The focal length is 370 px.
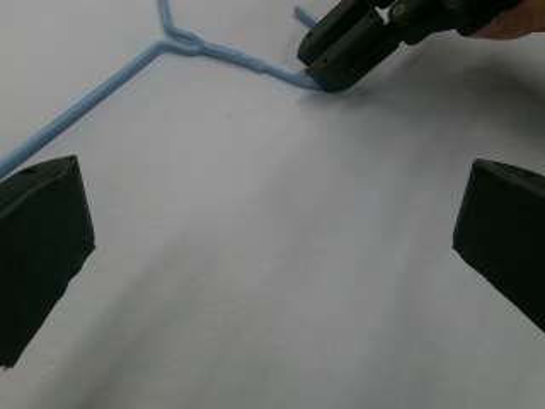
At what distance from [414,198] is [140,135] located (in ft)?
0.41

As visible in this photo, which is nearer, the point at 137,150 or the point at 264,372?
the point at 264,372

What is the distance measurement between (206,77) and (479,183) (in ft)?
0.44

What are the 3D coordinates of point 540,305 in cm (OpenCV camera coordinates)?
(5.2, 2.0, 7.5)

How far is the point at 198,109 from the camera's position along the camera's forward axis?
16.9 centimetres

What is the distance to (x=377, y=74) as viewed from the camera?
0.21m

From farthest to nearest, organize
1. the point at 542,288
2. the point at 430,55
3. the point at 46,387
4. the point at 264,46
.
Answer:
the point at 430,55, the point at 264,46, the point at 46,387, the point at 542,288

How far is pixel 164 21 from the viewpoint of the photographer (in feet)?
0.62

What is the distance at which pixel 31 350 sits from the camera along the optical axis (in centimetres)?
10.9

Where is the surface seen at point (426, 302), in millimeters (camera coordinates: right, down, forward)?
(61, 39, 150)

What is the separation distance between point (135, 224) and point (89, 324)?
3.8 centimetres

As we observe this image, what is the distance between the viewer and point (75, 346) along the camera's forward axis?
112 millimetres

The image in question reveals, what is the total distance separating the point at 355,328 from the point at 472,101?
0.16 metres

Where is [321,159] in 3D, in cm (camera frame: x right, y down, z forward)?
(2.2, -2.1, 17.2)

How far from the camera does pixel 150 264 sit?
0.427 ft

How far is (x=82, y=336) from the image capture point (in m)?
0.11

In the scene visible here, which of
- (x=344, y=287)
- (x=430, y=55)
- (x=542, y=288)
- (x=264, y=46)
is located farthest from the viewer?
(x=430, y=55)

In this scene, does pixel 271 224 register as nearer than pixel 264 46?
Yes

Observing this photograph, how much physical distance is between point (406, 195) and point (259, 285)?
83 mm

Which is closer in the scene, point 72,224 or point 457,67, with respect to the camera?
point 72,224

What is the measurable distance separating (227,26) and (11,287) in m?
0.18

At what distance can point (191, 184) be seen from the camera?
0.491 ft

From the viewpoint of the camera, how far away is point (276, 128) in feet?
0.57
